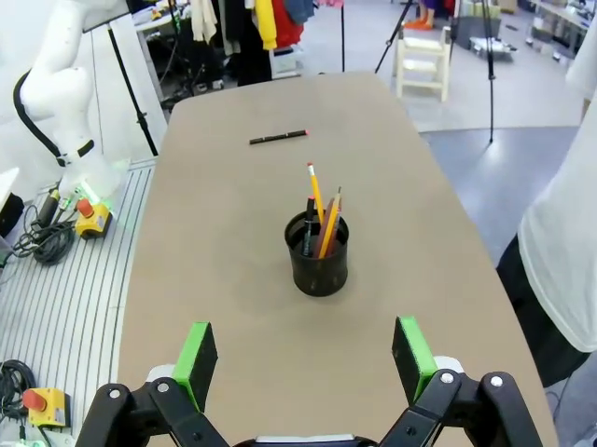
- depth at the surface at (211, 230): 59 centimetres.
- distance from camera to the surface at (388, 202): 59 centimetres.
- camera range to the surface at (501, 48): 296 centimetres.
- farther of the surface at (325, 266) and the surface at (158, 288): The surface at (158, 288).
- the surface at (506, 230) distance from lens: 164 centimetres.
- measured depth of the surface at (515, 179): 189 centimetres.
